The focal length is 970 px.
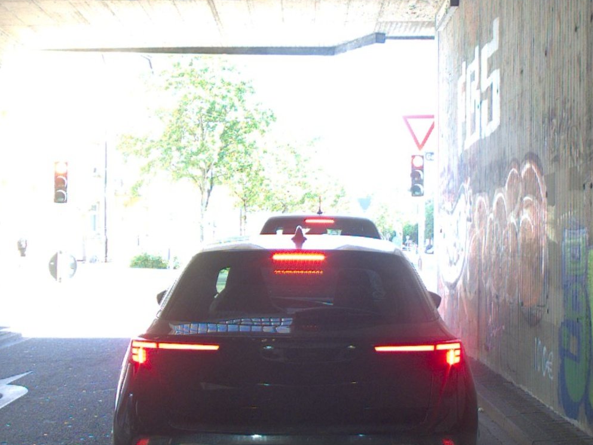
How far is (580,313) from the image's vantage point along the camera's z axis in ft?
25.1

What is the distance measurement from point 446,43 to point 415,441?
11.2m

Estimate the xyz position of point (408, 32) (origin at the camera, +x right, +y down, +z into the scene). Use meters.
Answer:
(1.93, -3.10, 16.56)

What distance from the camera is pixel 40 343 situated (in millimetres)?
14423

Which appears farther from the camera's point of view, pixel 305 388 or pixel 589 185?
pixel 589 185

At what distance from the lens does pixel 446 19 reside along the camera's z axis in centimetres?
1438

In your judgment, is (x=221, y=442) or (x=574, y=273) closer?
(x=221, y=442)

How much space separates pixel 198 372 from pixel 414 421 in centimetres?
101

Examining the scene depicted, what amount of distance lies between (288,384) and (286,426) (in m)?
0.22

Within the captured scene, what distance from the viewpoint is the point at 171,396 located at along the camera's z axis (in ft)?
14.2

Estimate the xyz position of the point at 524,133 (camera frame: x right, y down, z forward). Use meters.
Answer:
(2.30, -0.85, 9.63)

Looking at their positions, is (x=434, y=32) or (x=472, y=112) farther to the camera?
(x=434, y=32)

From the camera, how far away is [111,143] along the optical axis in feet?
202

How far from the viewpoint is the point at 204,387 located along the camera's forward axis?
4281 millimetres

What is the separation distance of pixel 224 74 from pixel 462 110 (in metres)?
42.5

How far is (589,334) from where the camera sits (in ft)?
24.3

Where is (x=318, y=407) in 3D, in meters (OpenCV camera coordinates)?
(0.10, 0.78, 4.25)

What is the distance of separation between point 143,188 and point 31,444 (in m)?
52.3

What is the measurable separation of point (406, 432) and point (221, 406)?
810mm

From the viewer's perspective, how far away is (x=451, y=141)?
14296 millimetres

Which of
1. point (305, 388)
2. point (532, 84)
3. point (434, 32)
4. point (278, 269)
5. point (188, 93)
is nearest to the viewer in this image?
point (305, 388)

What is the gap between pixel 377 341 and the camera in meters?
4.30

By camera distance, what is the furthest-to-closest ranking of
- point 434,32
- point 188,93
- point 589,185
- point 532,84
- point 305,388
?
point 188,93
point 434,32
point 532,84
point 589,185
point 305,388
